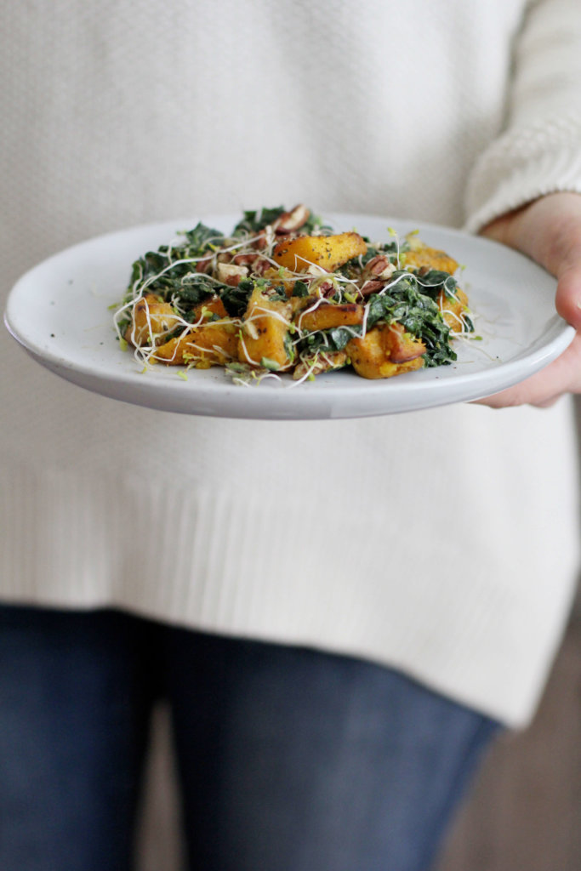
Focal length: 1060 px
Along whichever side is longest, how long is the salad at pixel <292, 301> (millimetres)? It's 158 millimetres long.
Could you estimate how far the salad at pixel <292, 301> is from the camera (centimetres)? 48.1 centimetres, roughly.
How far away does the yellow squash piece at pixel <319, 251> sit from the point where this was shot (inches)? Estimated at 19.6 inches.
